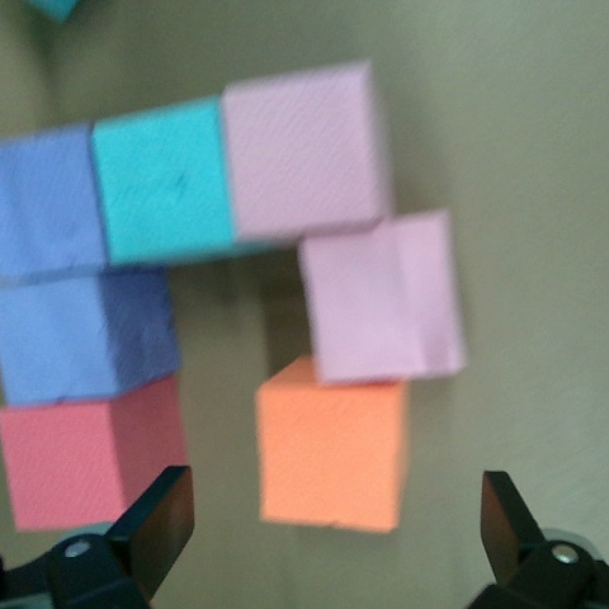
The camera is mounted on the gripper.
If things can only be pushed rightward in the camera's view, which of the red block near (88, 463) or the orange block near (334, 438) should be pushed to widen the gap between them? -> The orange block
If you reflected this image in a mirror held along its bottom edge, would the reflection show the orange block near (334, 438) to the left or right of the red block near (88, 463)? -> Right
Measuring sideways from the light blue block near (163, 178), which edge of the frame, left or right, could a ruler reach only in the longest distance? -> Right
